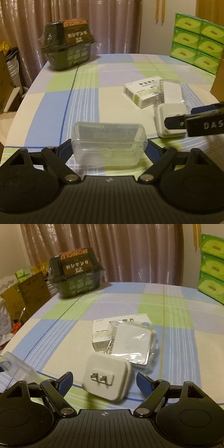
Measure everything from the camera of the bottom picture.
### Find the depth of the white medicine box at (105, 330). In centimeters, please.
about 24.8 cm

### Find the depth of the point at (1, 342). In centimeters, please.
about 68.7 cm

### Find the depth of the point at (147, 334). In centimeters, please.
about 19.7 cm

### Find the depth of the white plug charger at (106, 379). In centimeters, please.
about 15.8 cm

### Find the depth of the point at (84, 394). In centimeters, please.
about 18.3 cm

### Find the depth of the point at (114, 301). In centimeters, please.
about 39.0 cm

